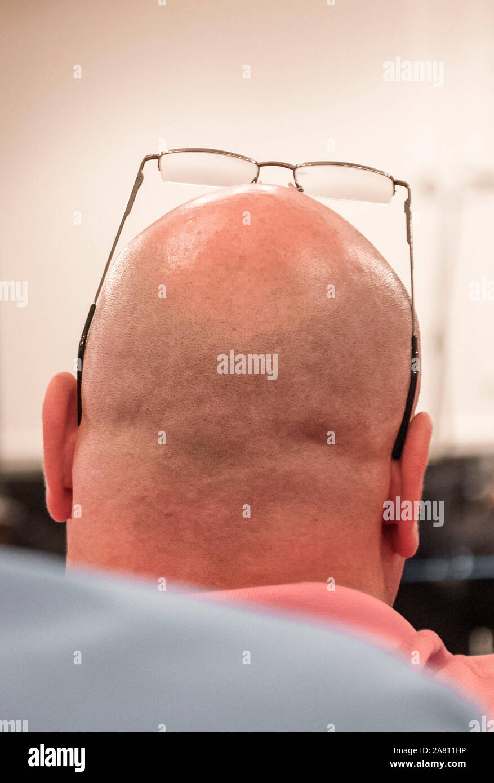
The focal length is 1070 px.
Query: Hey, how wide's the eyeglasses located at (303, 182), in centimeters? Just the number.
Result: 15.1
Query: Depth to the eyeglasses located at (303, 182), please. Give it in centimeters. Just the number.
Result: 58.0
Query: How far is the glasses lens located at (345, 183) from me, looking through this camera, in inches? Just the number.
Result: 22.8
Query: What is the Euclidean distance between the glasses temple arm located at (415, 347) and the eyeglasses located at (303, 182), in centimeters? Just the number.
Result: 14.3
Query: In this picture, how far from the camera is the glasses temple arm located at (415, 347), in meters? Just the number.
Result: 0.481
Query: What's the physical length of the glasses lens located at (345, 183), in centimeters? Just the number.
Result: 5.4
